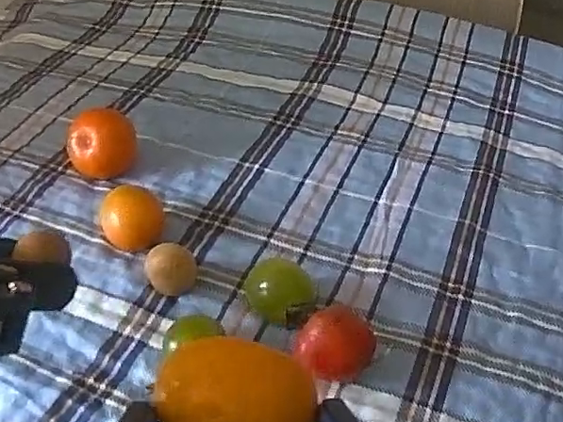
Question: Now find how far the small orange fruit at (103, 137) is from the red fruit at (333, 345). Report lengths in cm.
Answer: 17.8

Question: depth from camera for the small orange fruit at (103, 137)
Report lengths in cm.
Answer: 36.7

Question: How far from the camera would you say the large orange fruit at (233, 400) is (cm)?
Answer: 13.4

Question: To grasp the small orange fruit at (103, 137), what opening width is needed (cm)?
Answer: 3.9

Question: What's the camera's distance to the red fruit at (333, 345) (cm)?
Answer: 26.2

